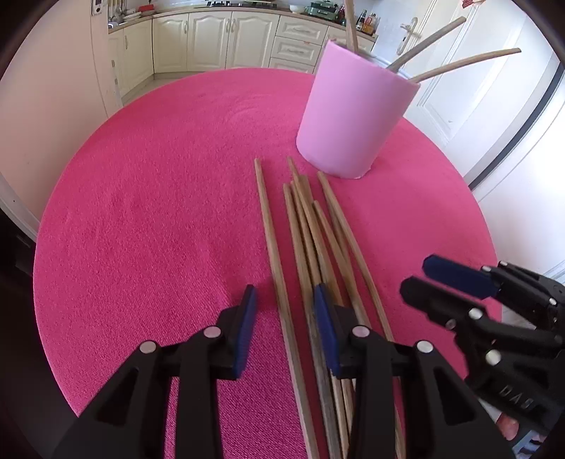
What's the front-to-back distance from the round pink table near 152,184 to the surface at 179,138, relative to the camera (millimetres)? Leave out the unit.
27
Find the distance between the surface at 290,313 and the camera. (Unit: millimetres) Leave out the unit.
114
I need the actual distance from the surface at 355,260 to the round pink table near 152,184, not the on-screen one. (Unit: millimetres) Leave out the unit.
154
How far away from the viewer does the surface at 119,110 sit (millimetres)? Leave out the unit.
166
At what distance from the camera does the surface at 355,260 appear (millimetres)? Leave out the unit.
142
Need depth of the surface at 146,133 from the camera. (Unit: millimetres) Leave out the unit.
157
